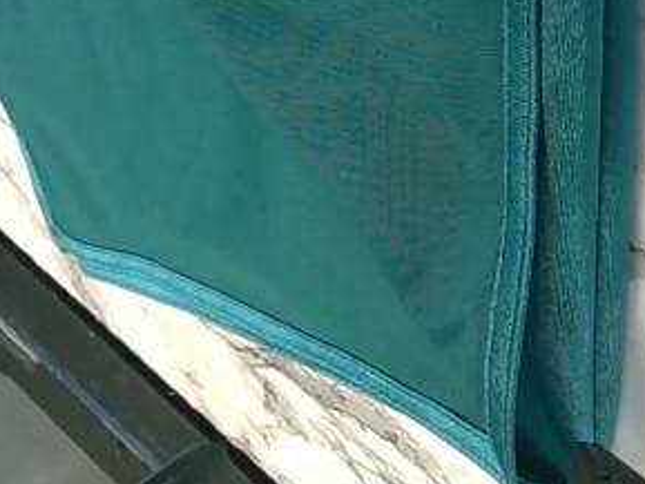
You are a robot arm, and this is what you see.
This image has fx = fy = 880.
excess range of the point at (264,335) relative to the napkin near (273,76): 0.074 metres.
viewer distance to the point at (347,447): 0.280 metres.
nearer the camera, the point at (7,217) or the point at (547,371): The point at (547,371).
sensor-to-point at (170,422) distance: 0.386 metres.
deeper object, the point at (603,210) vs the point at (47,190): The point at (47,190).
